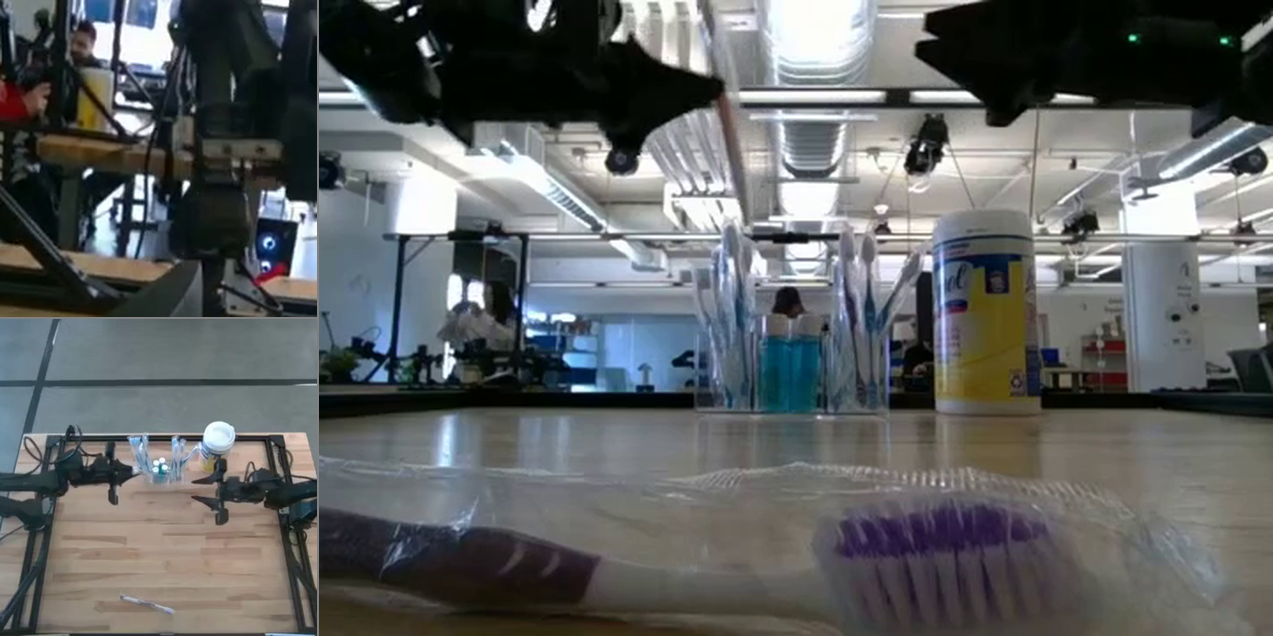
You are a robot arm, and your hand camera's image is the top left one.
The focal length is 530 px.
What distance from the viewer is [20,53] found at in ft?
6.415

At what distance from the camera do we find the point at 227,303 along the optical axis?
0.640 metres

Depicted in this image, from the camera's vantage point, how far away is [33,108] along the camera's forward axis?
191.6 cm

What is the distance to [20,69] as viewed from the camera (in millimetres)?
1939

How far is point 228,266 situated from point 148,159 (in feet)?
3.282

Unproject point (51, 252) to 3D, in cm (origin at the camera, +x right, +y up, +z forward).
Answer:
(-11.9, -10.9, 64.4)

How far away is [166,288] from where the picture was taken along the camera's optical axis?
89 millimetres

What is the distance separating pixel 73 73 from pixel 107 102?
15.1 centimetres

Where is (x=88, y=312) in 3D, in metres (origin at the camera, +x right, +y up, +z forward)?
(-0.081, -0.183, 0.647)

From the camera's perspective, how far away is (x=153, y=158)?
163.9cm

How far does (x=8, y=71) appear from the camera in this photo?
1.918 m

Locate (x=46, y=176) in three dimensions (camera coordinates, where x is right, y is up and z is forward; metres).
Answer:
(-0.352, -0.062, 1.843)

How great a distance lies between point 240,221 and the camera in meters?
0.613

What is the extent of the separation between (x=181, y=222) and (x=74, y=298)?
155mm

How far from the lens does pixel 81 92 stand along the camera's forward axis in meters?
1.894

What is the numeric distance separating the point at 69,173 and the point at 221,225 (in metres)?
1.197
